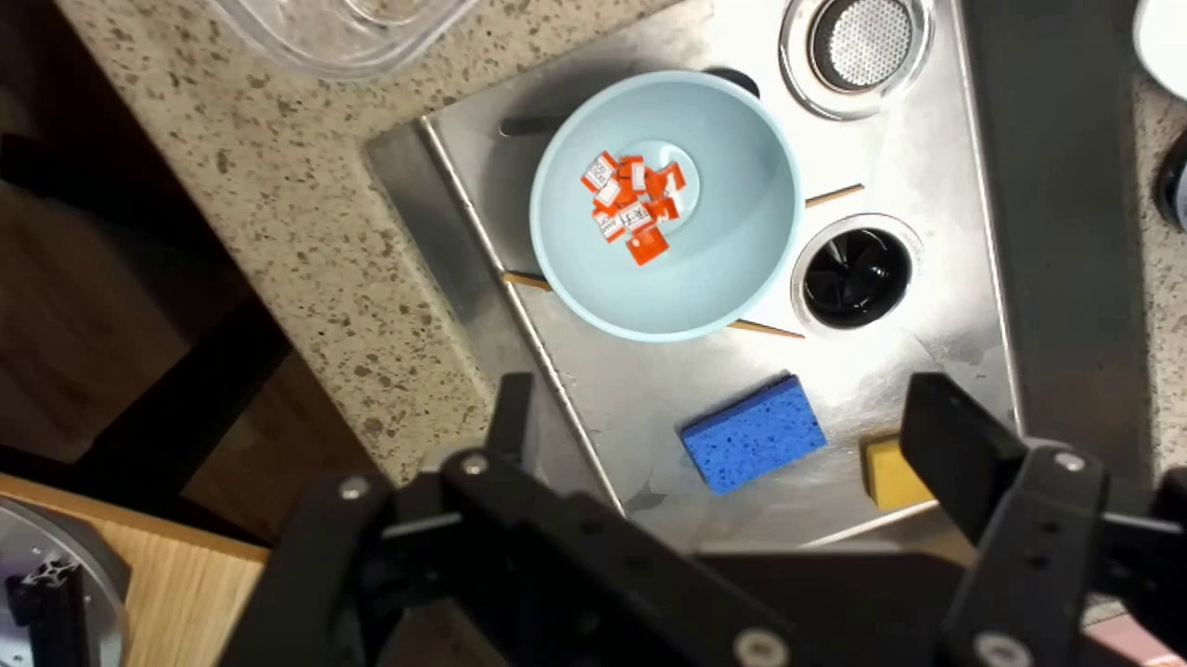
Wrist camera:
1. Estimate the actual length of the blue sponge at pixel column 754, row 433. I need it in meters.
My estimate is 0.116 m.
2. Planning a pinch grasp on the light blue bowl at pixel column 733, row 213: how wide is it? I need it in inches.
7.0 in, roughly.
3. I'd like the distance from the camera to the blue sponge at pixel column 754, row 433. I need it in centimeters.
Around 61.1 cm.
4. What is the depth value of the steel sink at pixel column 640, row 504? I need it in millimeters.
Depth: 650 mm.
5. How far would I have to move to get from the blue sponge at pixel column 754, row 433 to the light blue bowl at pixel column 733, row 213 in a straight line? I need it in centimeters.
It's about 21.3 cm.
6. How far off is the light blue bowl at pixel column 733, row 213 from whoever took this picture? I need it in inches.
Depth: 19.7 in.
